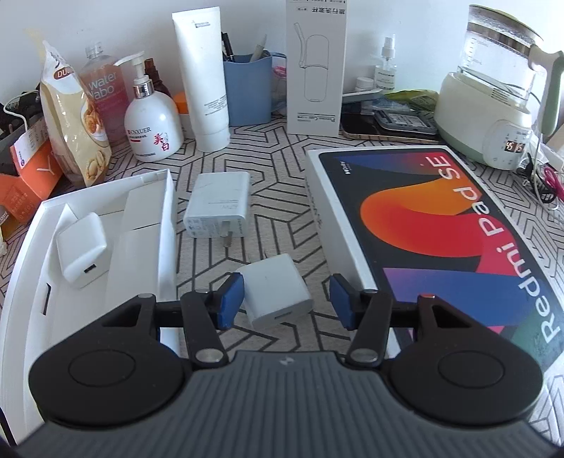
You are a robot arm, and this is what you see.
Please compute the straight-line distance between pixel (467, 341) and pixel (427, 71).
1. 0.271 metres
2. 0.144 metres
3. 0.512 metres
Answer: 3.
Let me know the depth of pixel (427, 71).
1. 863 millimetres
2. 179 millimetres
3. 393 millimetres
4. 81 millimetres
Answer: 3.
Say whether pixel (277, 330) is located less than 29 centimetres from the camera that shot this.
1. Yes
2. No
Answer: 1.
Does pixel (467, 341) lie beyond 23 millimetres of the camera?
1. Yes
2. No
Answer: 1.
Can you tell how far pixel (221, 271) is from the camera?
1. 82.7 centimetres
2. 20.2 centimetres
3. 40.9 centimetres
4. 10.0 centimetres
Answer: 2.
